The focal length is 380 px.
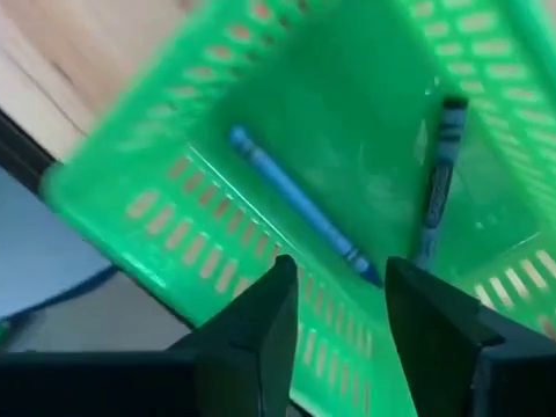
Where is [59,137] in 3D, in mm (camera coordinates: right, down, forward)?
(-87, -29, 159)

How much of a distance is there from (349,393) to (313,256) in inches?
2.21

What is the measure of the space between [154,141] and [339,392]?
110 mm

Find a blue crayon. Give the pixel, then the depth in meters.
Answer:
(305,214), 0.155 meters

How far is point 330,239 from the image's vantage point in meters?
0.159

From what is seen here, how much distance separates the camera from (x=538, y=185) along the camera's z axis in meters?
0.122

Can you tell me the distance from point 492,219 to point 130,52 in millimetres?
153

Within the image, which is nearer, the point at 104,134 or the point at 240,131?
the point at 104,134

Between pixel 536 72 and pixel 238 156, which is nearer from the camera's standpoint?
pixel 536 72

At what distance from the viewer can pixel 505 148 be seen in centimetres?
12.5

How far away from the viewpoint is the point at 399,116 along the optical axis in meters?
0.133

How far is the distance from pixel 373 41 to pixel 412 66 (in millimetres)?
16

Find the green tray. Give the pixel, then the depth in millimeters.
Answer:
(282, 139), 143 millimeters

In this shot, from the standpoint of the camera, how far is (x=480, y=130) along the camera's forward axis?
0.424 ft

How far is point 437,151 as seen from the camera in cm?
13.3

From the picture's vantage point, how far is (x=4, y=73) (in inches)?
5.87

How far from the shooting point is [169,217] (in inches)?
4.93

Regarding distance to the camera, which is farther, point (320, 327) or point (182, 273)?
point (320, 327)

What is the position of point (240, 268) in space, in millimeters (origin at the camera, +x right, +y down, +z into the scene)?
(-13, 21, 137)
